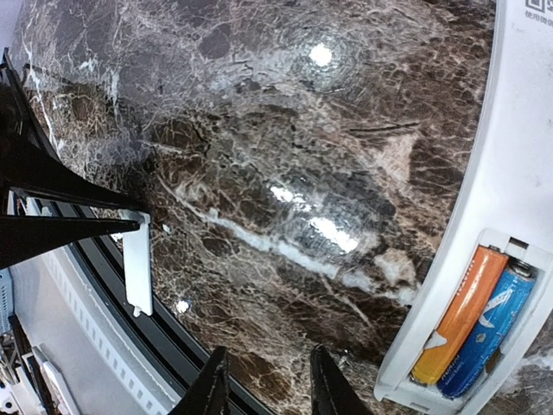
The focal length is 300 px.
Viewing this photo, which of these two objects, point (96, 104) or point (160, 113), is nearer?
point (160, 113)

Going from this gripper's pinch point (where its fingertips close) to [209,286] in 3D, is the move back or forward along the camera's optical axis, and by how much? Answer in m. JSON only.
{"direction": "forward", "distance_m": 0.036}

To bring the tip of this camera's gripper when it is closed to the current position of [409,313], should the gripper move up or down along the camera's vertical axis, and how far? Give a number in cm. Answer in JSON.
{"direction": "up", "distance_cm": 1.8}

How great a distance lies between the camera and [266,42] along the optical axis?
0.322 ft

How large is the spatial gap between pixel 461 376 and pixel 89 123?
8.98 inches

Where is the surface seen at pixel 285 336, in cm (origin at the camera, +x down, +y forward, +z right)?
(5.2, 11.3, 0.7)

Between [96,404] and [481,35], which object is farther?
[96,404]

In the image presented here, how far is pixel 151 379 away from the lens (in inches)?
6.69

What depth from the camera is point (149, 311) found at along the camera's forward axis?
0.16 m

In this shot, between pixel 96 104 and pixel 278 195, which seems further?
pixel 96 104

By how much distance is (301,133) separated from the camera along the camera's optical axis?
0.10m

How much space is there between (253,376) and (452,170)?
12.1 centimetres

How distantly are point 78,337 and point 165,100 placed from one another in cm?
25.2

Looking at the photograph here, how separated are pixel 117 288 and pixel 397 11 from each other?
20.8 cm

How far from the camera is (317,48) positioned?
9.0 cm

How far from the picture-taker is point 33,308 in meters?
0.33

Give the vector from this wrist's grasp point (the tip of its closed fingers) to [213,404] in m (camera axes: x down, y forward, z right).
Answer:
(0.000, -0.028, -0.015)

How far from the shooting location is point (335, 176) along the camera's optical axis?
0.308 ft

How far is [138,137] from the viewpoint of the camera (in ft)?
0.46

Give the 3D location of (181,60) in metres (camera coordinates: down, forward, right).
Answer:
(-0.067, 0.120, -0.040)

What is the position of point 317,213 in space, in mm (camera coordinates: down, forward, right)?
(2, 99, 17)

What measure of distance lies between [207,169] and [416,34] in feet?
0.31

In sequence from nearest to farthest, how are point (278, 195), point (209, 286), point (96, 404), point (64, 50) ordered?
point (278, 195) → point (209, 286) → point (64, 50) → point (96, 404)

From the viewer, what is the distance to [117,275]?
0.562ft

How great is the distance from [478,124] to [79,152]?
223 mm

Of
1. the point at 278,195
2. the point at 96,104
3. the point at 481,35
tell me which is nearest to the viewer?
the point at 481,35

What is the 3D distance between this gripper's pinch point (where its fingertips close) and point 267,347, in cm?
2.6
